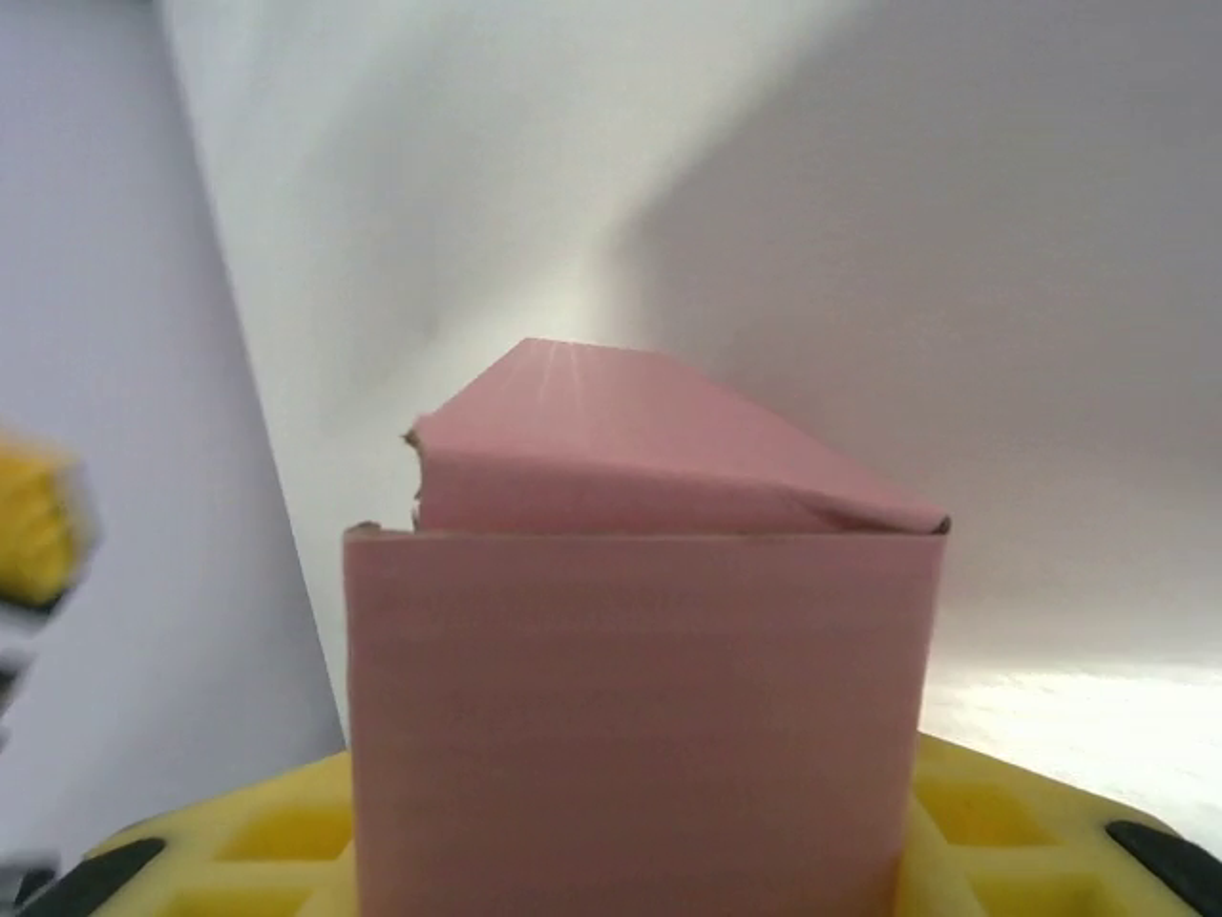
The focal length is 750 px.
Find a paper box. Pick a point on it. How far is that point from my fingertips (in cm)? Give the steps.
Where the fingertips would meet: at (623, 740), depth ≈ 9.4 cm
Paper box: at (638, 650), depth ≈ 5.5 cm
Forward = object depth - fingertip depth = 5.5 - 9.4 = -3.9 cm
Right of the fingertips ≈ 0.1 cm
Down from the fingertips ≈ -2.1 cm
Total distance = √(forward² + right² + down²) = √((-3.9)² + 0.1² + (-2.1)²) = 4.4 cm
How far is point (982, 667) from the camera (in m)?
0.15
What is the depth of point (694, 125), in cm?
18.2
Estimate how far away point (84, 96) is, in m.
0.60
